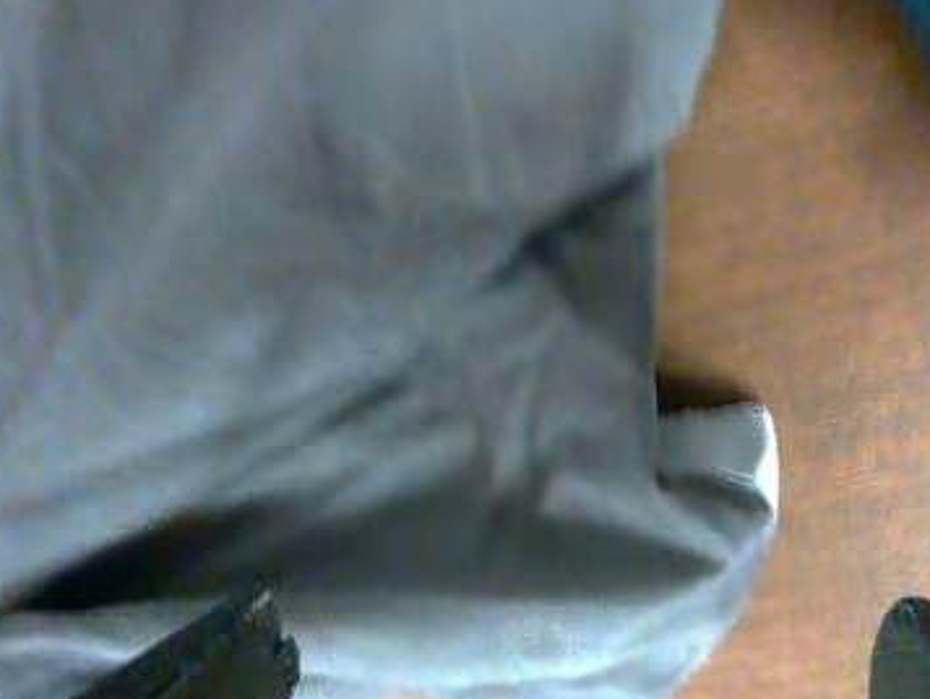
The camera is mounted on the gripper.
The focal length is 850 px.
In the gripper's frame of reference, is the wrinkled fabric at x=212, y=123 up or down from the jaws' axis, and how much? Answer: 3.2 centimetres up
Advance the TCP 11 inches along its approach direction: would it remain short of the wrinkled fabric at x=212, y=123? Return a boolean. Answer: false
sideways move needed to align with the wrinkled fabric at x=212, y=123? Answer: 8.8 centimetres to the left
